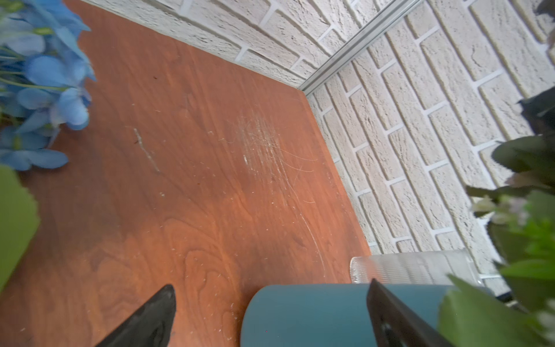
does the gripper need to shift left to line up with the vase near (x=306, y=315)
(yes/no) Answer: no
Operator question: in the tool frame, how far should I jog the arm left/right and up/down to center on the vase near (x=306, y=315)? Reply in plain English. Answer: You'd move 3.2 centimeters to the right and 9.0 centimeters down.
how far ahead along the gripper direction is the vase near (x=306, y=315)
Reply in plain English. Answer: 4.3 centimeters along the approach axis.
